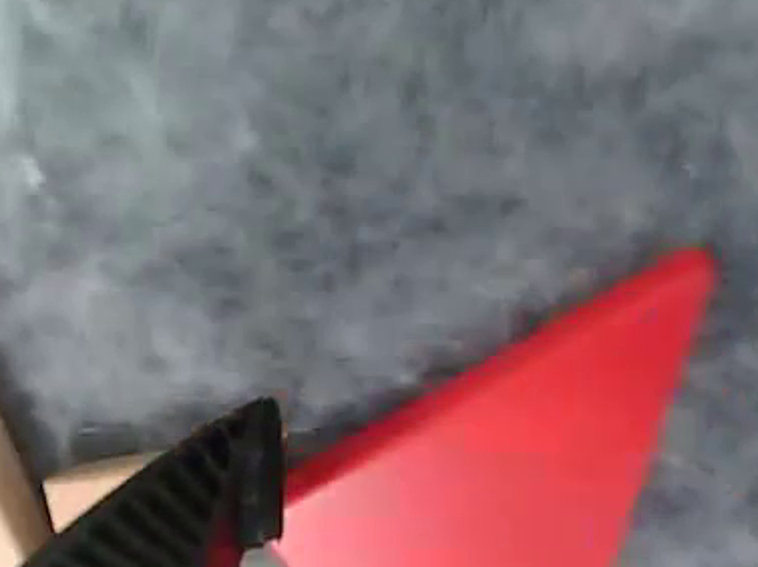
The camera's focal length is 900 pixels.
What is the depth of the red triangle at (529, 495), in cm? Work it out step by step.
Actual size ≈ 3.9 cm
Edges: (358, 433), (626, 531)
Size in the image = √((626 - 358)² + (531 - 433)²) = 285 px
Depth = focal length × actual size / size in the image = 900 × 3.9 / 285 = 12.3 cm
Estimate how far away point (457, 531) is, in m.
0.127
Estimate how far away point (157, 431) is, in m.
0.133
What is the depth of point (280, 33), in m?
0.112
